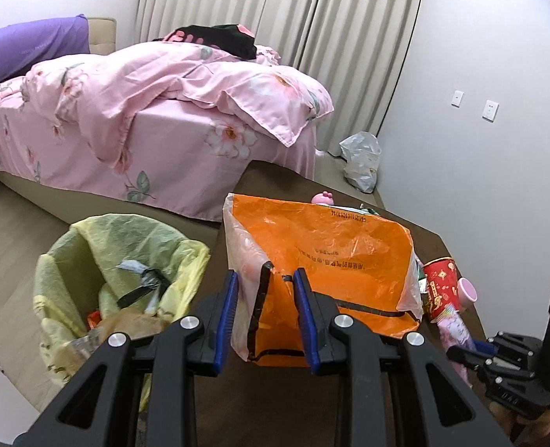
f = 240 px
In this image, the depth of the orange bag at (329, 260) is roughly 16.4 cm.
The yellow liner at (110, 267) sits 25.9 cm from the camera.
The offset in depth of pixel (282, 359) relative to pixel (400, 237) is -6.3 cm.
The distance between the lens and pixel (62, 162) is 54.4 cm.
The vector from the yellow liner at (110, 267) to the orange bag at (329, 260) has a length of 27.3 cm.
